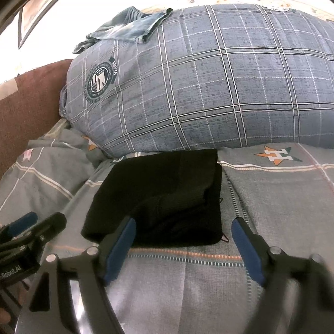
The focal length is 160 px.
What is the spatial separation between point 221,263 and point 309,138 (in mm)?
388

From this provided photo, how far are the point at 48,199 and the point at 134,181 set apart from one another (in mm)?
297

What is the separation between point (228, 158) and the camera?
1.033 ft

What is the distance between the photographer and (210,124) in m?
0.372

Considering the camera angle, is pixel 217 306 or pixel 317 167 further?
pixel 317 167

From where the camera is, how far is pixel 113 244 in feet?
0.262

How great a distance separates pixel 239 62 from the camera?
295 millimetres

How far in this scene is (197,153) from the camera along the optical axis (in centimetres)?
22.5

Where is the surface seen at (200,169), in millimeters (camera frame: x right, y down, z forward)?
(43, 3, 197)

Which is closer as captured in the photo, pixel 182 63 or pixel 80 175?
pixel 182 63

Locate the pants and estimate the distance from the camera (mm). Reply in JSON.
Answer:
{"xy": [169, 197], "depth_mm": 162}

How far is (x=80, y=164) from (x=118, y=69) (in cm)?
31.2

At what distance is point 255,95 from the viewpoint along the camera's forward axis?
30.6cm

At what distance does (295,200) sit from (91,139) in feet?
1.931

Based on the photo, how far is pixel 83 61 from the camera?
0.445m

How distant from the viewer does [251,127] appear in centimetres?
34.0

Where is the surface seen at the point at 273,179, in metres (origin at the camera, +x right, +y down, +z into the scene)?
(0.178, 0.020, 0.224)

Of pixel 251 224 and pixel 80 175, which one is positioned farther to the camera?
pixel 80 175
